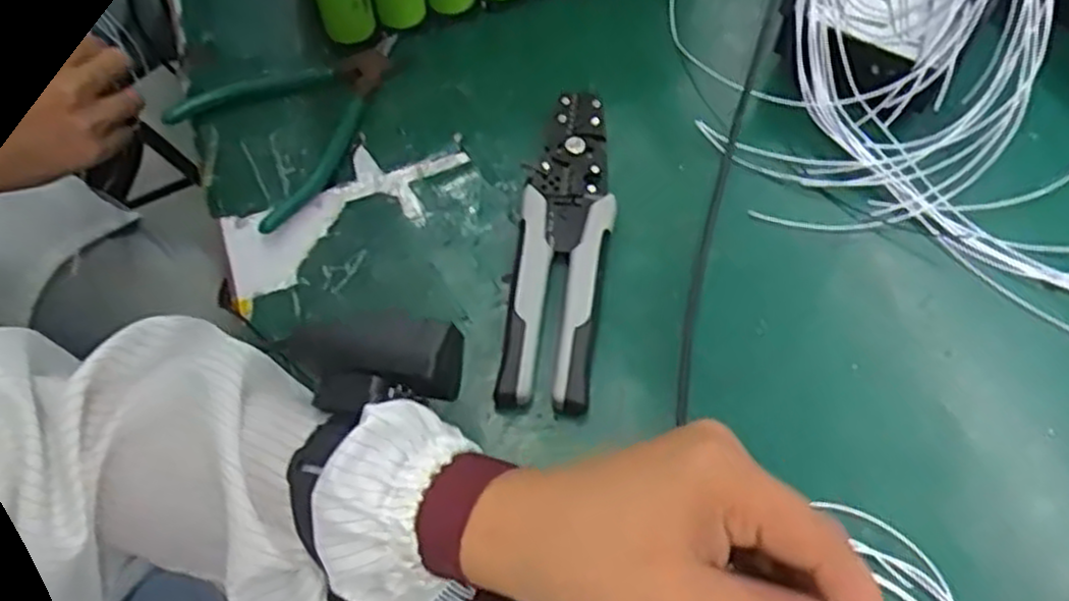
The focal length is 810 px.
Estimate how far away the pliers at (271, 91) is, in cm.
48.6
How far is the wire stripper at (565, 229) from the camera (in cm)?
44.2
